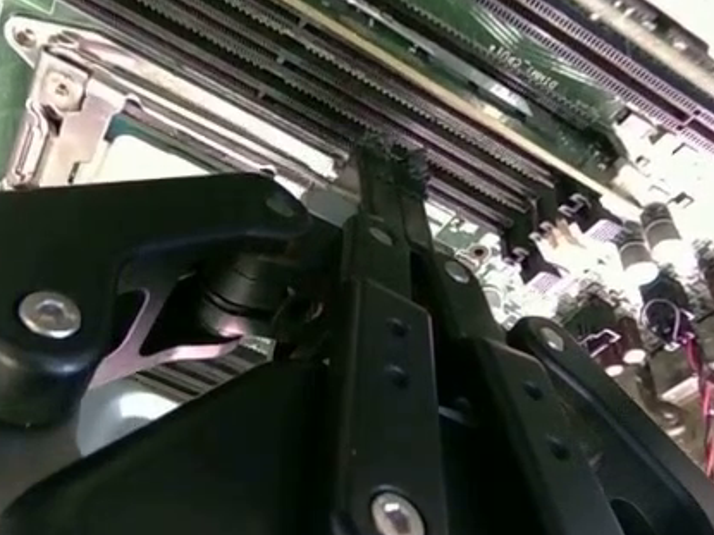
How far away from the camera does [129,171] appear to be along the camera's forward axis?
0.167 meters

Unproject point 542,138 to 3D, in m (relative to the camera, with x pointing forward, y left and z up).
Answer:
(0.150, -0.041, 0.028)

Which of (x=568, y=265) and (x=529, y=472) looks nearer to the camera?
(x=529, y=472)

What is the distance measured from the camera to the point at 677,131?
5.78 inches

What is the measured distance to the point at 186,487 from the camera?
0.065 m

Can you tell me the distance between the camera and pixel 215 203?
4.07 inches

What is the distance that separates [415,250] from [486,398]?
0.042 m

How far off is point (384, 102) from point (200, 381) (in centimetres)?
12.1

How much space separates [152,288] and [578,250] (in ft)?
0.345

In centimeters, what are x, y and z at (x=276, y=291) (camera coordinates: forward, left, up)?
(11.0, 1.3, -0.4)

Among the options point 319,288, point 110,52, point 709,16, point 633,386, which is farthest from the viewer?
point 633,386

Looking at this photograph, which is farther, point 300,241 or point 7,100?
point 7,100

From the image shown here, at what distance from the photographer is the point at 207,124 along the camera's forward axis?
162 mm

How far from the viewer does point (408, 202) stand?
142mm

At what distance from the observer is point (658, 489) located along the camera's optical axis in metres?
0.097

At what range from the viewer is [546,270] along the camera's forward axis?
0.165m

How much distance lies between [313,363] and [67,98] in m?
0.104

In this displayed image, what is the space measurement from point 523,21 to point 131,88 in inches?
3.46

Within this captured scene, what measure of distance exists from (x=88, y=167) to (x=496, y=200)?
103mm

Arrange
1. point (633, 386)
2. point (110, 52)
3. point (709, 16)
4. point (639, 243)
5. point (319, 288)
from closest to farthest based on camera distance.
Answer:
point (709, 16), point (319, 288), point (110, 52), point (639, 243), point (633, 386)

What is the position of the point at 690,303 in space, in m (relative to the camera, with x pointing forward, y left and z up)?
(0.193, -0.092, -0.010)

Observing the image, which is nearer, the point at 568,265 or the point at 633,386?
the point at 568,265

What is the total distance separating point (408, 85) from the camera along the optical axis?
150 millimetres
